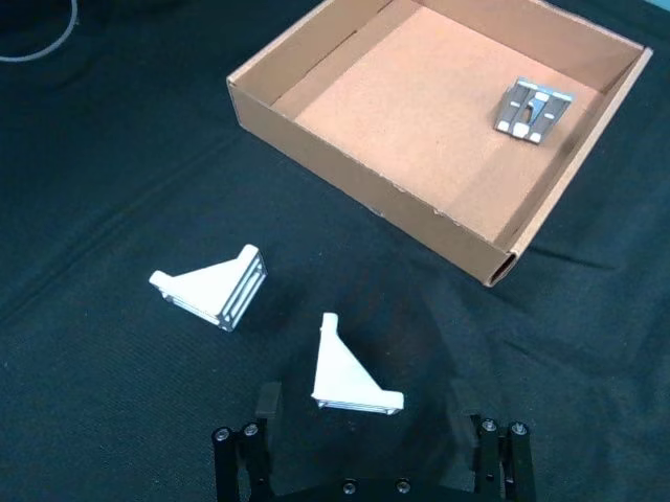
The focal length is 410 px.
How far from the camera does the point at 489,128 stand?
28.9cm

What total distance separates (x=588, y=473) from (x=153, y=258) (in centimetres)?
25.9

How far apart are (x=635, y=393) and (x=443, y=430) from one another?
0.107 metres

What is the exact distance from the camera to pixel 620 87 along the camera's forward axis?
0.853 feet

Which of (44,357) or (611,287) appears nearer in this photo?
(44,357)

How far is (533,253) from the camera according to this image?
251 mm

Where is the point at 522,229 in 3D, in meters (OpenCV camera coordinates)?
(0.100, -0.012, 0.218)

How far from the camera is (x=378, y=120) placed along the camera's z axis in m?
0.290

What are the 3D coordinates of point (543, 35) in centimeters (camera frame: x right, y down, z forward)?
(15.7, -16.3, 30.6)

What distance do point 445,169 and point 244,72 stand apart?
14.2 centimetres

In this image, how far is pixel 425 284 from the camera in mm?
240

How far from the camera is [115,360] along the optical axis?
21.9cm

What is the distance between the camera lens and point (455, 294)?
23.8 cm

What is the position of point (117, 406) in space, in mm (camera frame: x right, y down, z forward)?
(-111, 79, 209)

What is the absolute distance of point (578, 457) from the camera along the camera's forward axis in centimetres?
20.4

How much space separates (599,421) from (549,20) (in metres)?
0.272

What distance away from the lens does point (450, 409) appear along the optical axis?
0.152m

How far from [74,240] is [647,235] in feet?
1.168

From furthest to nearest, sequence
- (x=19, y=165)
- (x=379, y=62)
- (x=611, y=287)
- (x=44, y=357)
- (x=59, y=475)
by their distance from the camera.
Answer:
(x=379, y=62), (x=19, y=165), (x=611, y=287), (x=44, y=357), (x=59, y=475)

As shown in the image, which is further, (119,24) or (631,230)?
(119,24)

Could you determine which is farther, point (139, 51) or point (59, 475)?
point (139, 51)

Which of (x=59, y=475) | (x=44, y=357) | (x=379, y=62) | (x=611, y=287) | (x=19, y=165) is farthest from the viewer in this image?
(x=379, y=62)

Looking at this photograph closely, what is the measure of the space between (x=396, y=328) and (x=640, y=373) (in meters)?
0.134
